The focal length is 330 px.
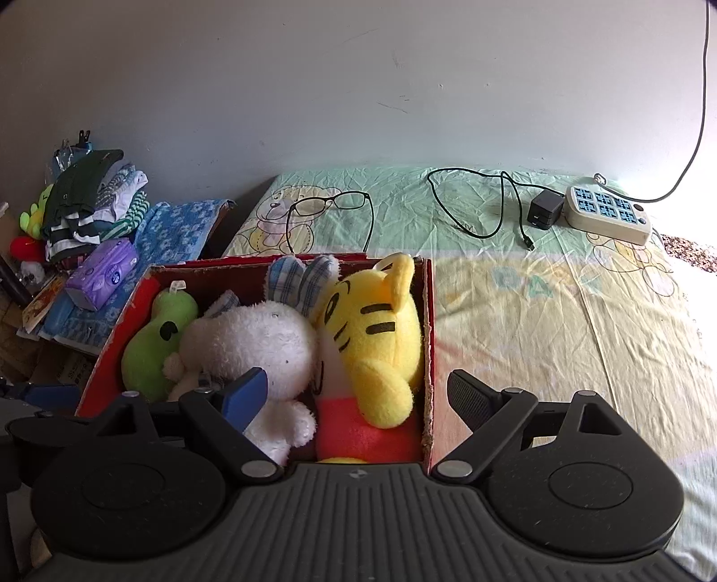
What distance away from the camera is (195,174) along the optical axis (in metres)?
0.727

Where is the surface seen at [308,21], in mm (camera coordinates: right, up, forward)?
(-90, 471, 441)

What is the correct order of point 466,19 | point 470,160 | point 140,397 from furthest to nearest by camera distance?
point 470,160 → point 466,19 → point 140,397

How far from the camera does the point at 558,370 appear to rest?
312 millimetres

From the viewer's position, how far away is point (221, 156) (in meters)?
0.683

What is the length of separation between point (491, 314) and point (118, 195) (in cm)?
75.4

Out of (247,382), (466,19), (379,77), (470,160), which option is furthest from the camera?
(470,160)

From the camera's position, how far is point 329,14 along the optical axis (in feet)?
1.404

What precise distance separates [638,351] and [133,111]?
108.1 cm

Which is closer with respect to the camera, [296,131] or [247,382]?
[247,382]

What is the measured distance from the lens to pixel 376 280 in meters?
0.216

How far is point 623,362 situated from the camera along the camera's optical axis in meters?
0.297

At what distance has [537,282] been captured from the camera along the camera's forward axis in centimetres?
39.7

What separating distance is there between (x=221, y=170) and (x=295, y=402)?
2.267 feet

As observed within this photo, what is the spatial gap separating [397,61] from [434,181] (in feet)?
0.776

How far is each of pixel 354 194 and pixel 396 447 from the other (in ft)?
1.580

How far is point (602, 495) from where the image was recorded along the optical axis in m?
0.040

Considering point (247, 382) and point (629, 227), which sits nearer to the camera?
point (247, 382)

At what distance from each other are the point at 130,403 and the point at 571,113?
71.3cm

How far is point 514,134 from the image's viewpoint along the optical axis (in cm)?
54.1

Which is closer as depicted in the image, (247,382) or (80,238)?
(247,382)

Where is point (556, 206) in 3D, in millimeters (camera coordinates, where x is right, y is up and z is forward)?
(308, 132, 449)

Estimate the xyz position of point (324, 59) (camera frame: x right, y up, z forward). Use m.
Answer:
(-0.064, 0.417, 0.497)
